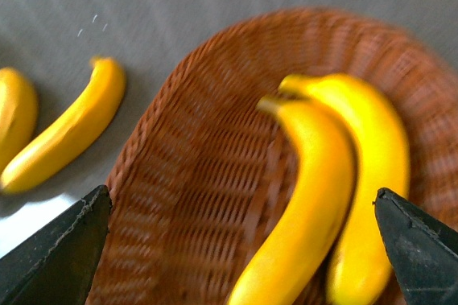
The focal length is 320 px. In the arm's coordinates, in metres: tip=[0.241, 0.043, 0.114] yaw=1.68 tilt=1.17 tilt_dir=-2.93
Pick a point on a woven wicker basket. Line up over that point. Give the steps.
Woven wicker basket: pixel (201, 180)
Spot straight below the gripper: (270, 274)
Offset right in the image ~ -0.056 m
Offset up in the image ~ 0.087 m
Image right, in the arm's axes = (cos(yaw), sin(yaw)) = (cos(1.68), sin(1.68)) = (-0.109, 0.994)
Image up, in the arm's axes = (-sin(yaw), cos(yaw)) = (-0.994, -0.109)
Move = offset right * image right + offset up * image up = -0.056 * (-0.109, 0.994) + 0.087 * (-0.994, -0.109) = (-0.080, -0.065) m
New position = tip + move = (0.241, 0.043) + (-0.080, -0.065) = (0.161, -0.022) m
Distance to move = sqrt((-0.080)**2 + (-0.065)**2) = 0.103 m
Lined up before moving (within 0.02 m)? 0.103 >= 0.02, so no
